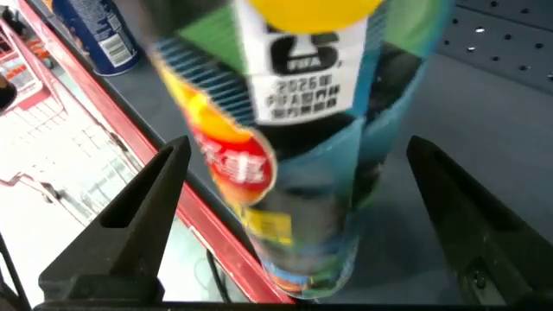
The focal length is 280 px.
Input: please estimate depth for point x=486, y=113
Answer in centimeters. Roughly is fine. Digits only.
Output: 26
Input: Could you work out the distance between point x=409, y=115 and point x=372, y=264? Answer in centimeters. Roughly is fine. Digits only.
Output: 15
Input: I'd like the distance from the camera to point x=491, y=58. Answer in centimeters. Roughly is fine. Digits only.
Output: 28
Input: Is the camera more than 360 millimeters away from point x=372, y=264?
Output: Nope.
